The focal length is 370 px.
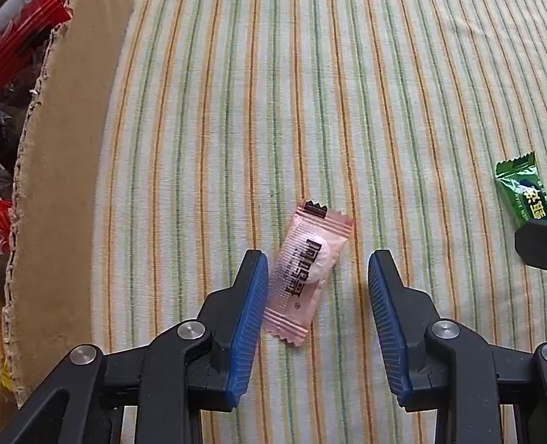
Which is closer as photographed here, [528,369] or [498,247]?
[528,369]

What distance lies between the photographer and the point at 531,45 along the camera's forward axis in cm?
15.5

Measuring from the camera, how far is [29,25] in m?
0.076

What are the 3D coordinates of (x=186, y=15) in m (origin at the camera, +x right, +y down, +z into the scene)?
(-0.044, -0.096, 0.152)

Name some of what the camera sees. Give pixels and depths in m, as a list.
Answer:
- striped tablecloth (385, 55): 0.149 m

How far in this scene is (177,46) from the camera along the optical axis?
5.83 inches

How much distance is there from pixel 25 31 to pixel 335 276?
0.129m

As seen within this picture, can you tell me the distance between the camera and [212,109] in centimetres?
14.2

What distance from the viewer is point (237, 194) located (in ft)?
0.443

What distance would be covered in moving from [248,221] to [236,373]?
6.5cm

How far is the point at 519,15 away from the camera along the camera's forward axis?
16.0 centimetres

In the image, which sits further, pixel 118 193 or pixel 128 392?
pixel 118 193

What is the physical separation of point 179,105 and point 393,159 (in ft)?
0.295

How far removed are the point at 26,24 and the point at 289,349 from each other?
132 millimetres

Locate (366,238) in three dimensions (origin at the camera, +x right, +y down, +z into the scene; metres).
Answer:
(0.034, 0.007, 0.133)

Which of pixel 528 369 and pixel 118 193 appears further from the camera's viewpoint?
pixel 118 193

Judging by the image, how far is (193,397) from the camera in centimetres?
7.2

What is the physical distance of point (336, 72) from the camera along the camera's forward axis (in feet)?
0.480
